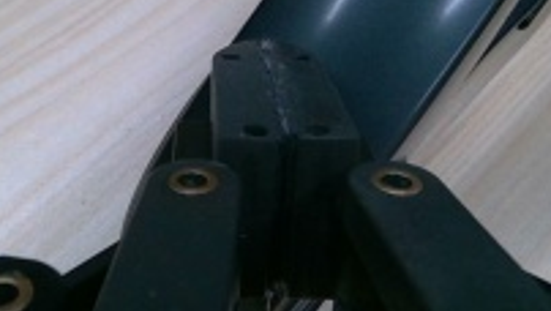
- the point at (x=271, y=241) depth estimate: 3.4 inches.
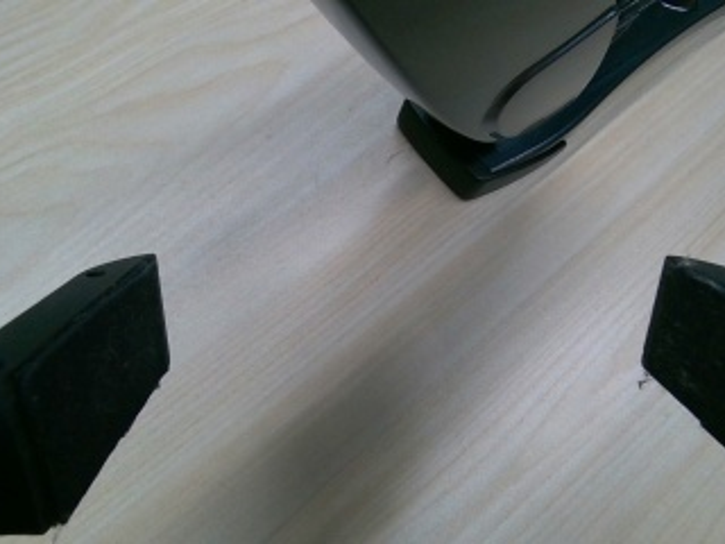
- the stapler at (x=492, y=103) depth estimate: 4.3 inches.
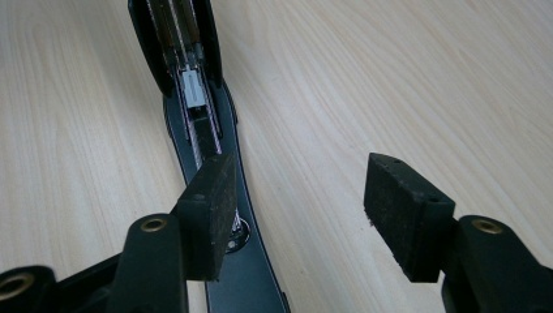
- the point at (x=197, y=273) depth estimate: 2.9 inches.
